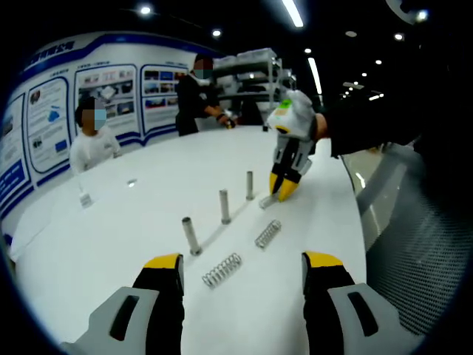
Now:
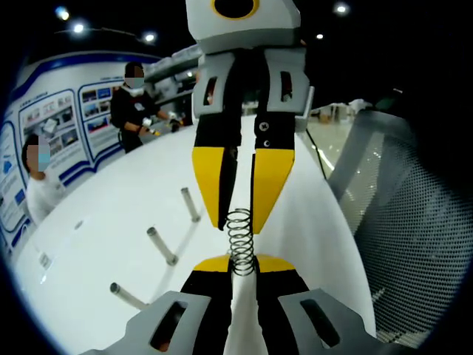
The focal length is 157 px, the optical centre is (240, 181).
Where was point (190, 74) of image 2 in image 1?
[252, 76]
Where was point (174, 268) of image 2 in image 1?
[226, 227]
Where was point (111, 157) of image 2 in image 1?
[164, 136]
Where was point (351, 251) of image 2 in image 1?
[359, 249]
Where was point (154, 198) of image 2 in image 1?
[213, 177]
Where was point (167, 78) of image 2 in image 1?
[229, 75]
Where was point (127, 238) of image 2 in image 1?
[185, 200]
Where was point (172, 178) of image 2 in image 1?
[230, 166]
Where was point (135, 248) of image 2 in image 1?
[193, 207]
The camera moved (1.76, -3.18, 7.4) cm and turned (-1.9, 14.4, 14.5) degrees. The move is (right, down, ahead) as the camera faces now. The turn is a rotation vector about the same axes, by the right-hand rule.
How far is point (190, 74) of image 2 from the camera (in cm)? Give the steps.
Same point in image 1: (252, 76)
Lens distortion: too large to triangulate
Depth: about 270.9 cm
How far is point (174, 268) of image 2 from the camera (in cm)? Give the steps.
Same point in image 1: (226, 227)
Lens distortion: too large to triangulate
Depth: about 15.9 cm
